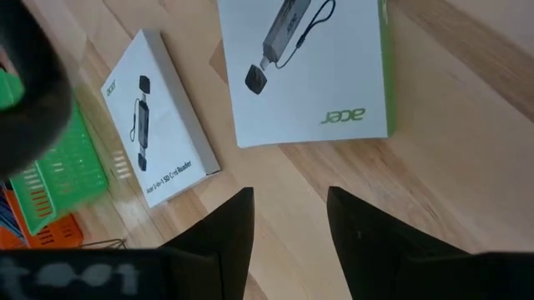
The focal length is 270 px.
**Question:** Should you shift left or right to be lined up with the green basket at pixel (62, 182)?
**Answer:** Left.

**Question:** Should you shift left or right to be lined up with the orange bin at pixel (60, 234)?
**Answer:** Left.

**Question:** Report the depth value at the green basket.
**Answer:** 256 millimetres.

**Question:** What is the projected distance from the fingertips to the orange bin along the approach direction?
**Answer:** 195 millimetres.

